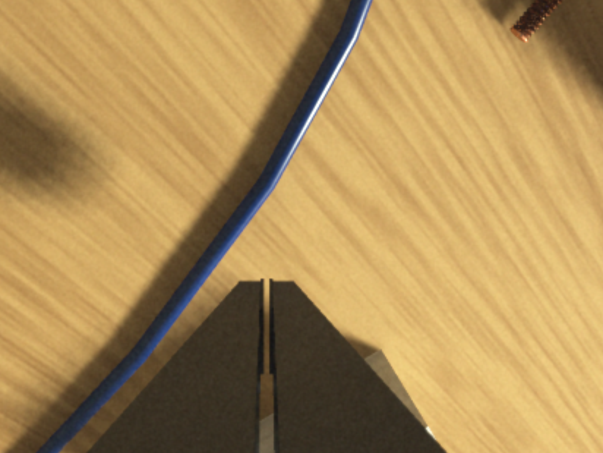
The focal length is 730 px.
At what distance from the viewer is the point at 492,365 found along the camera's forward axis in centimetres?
21.9

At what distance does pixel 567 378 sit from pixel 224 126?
144 mm

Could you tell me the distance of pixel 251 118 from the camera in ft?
0.517

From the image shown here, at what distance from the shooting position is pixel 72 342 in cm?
17.2

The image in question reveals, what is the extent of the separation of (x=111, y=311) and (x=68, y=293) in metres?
0.011

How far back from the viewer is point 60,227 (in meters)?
0.157

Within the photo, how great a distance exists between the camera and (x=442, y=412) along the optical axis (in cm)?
22.3

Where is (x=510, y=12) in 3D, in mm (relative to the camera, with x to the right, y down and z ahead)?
(46, -48, 164)

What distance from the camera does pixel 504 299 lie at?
0.207m

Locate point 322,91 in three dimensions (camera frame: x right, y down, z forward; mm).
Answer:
(4, -29, 155)

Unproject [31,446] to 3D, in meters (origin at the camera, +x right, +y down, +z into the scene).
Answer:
(-0.068, 0.056, 0.184)

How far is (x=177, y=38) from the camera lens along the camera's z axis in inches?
5.70

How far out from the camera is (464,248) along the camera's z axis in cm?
19.4

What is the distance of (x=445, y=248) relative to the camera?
0.192 meters
